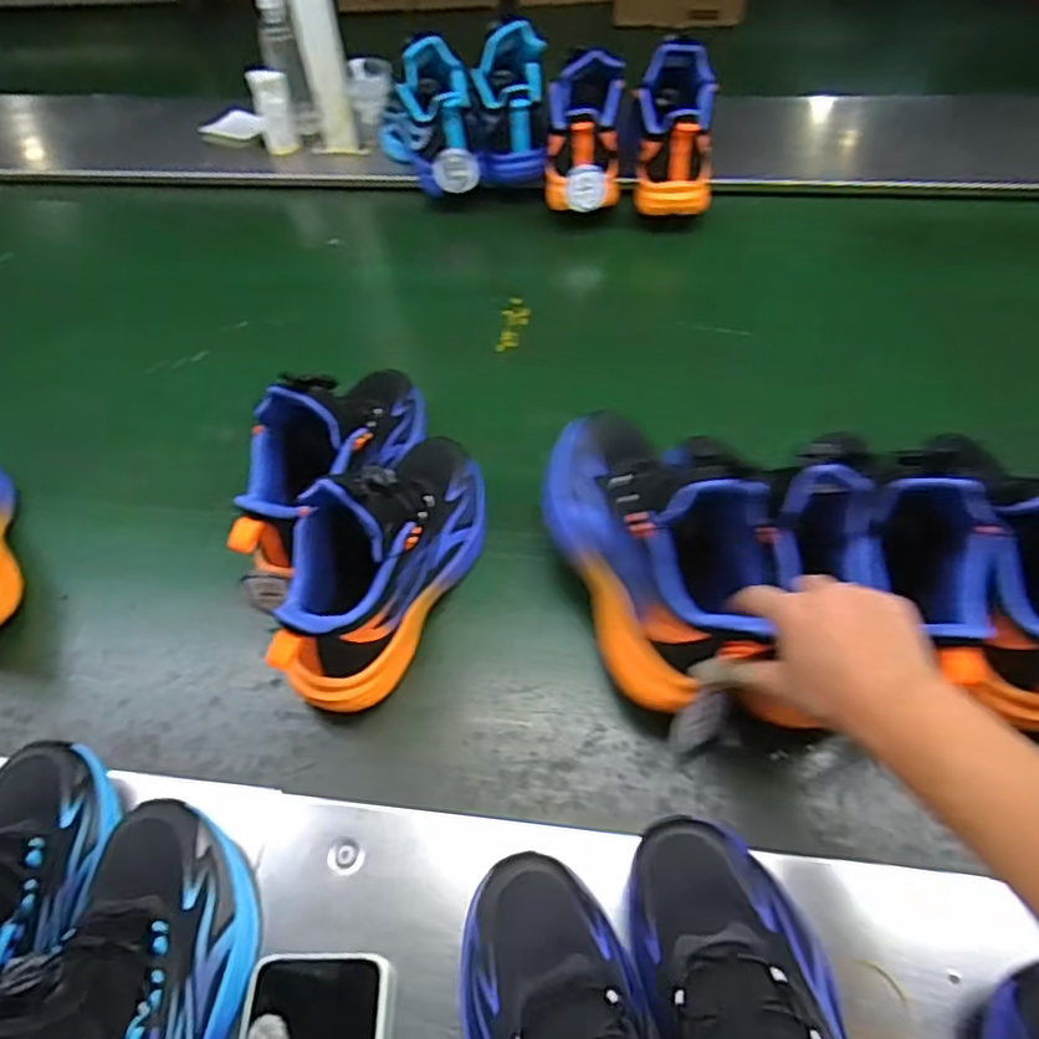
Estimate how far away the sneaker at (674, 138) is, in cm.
84.1
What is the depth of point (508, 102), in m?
0.842
